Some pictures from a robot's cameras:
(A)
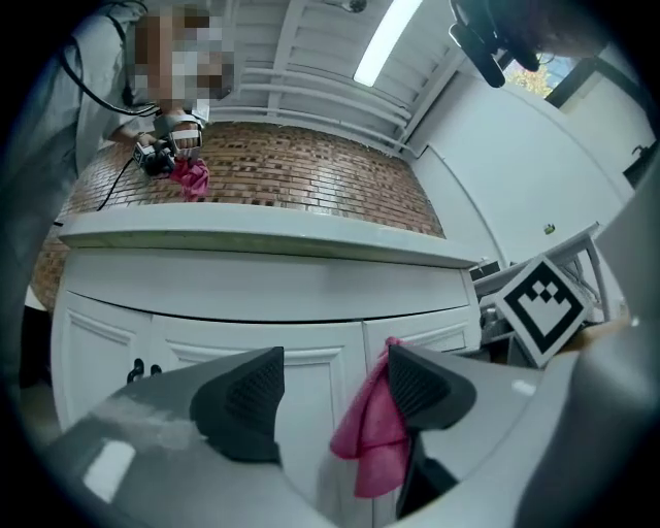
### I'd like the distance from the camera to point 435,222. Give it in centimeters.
124.4 centimetres.

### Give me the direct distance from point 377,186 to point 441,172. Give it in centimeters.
73.5 centimetres.

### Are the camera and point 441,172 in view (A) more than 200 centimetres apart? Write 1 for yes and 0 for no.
0

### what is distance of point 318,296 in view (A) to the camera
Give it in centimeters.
20.6 centimetres.

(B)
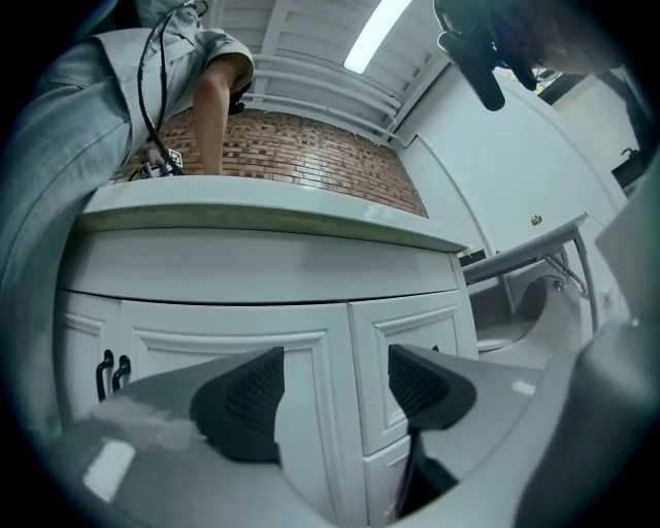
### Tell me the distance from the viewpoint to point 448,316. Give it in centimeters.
26.1 centimetres.

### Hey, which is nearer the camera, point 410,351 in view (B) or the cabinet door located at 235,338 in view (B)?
Point 410,351 in view (B).

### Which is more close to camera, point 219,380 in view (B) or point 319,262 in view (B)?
Point 219,380 in view (B).

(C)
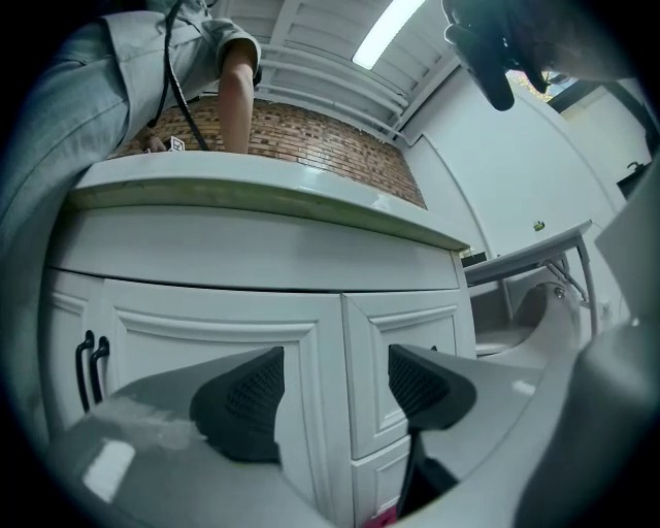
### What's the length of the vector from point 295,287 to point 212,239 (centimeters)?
10.3 centimetres.

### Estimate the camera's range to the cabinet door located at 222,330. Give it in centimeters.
12.0 centimetres.

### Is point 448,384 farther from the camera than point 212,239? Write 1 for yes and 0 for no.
0

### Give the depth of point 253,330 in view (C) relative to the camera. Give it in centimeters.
13.1 centimetres.

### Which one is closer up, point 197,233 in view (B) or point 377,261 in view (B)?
Point 197,233 in view (B).

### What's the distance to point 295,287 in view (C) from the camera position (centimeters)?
16.0 centimetres.

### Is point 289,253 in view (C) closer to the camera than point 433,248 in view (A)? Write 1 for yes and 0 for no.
1

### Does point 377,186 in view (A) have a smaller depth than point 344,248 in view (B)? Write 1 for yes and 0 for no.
0

